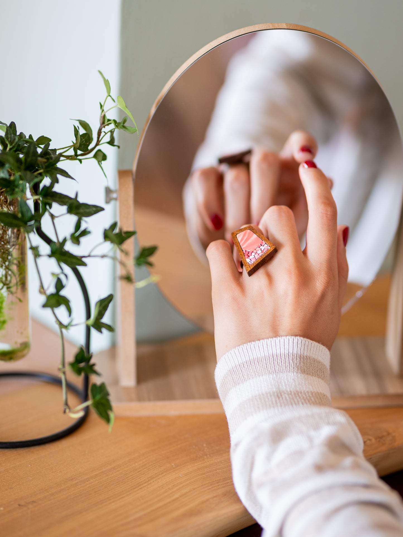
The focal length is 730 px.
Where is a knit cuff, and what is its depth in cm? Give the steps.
Position in the image: (272, 378)
Edges: (218, 392), (329, 363)
Size in pixels = √((329 - 218)² + (392 - 363)²) = 115 px
Actual size ≈ 8.0 cm
Distance = focal length × actual size / size in pixels = 730 × 8.0 / 115 = 50.8 cm
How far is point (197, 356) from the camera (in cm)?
75.5
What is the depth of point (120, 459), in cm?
58.8
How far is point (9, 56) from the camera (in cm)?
64.8
